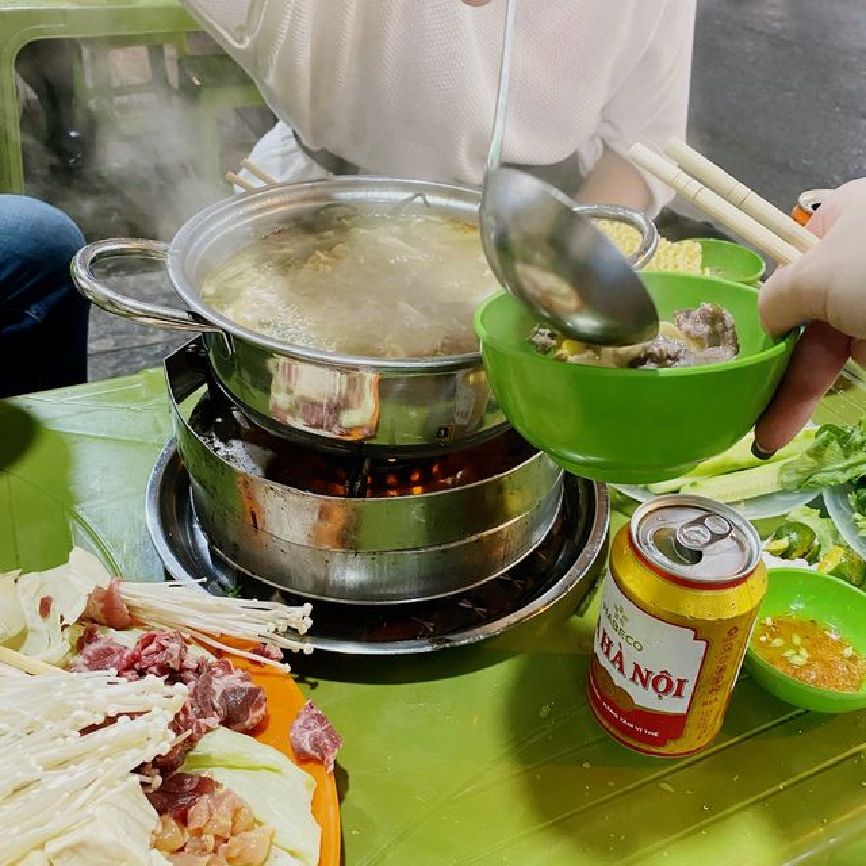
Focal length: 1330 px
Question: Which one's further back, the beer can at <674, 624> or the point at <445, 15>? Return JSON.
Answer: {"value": "point at <445, 15>"}

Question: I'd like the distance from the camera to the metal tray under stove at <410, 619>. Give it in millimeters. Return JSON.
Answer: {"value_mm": 706}

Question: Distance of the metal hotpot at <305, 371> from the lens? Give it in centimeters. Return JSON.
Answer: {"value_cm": 61.3}

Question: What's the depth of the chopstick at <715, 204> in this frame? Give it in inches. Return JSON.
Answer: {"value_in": 24.1}

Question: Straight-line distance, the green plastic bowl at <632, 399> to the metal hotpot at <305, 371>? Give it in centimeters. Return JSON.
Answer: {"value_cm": 15.9}

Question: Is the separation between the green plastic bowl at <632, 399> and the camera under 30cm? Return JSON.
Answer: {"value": false}

